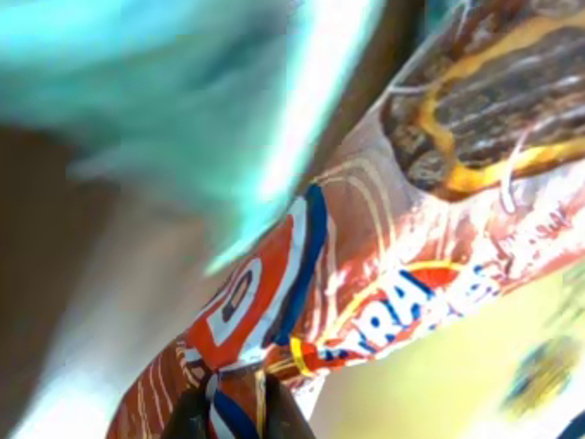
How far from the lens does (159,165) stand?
127 millimetres

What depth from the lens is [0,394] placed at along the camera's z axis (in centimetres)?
10.8

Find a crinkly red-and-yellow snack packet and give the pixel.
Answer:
(421, 298)

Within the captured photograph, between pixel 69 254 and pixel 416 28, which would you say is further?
pixel 416 28

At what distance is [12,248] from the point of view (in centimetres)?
10.5

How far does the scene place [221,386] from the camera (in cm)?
8.6

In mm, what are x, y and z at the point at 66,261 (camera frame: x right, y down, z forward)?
(-48, 9, 114)

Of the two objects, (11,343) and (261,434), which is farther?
(11,343)

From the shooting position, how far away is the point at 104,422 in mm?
128

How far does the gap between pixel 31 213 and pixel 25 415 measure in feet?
0.144

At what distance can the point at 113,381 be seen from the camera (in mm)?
128

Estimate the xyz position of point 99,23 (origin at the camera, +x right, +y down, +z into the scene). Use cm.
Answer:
(-3.9, -4.0, 11.1)

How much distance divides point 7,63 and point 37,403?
0.232ft

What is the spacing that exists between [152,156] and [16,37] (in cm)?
3.8

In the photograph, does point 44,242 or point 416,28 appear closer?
point 44,242

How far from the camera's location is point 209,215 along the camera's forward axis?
140mm

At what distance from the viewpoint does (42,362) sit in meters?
0.114
